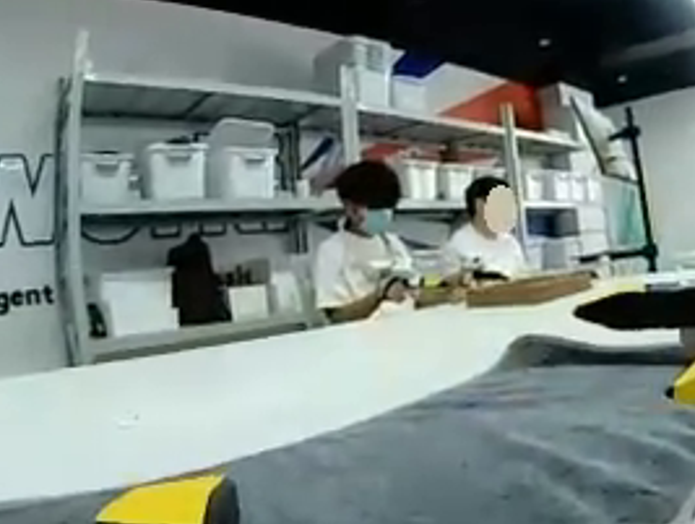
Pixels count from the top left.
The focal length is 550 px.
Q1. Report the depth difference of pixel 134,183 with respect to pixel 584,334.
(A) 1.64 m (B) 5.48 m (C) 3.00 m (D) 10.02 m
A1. (A) 1.64 m

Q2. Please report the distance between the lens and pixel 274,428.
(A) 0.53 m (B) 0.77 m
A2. (A) 0.53 m

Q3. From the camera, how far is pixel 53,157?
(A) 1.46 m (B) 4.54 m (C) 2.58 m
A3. (C) 2.58 m

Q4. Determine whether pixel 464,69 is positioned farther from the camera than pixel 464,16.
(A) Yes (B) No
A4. (A) Yes

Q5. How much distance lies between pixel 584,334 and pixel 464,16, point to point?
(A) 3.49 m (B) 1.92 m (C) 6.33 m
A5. (A) 3.49 m

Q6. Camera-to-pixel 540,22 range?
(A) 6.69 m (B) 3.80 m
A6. (B) 3.80 m

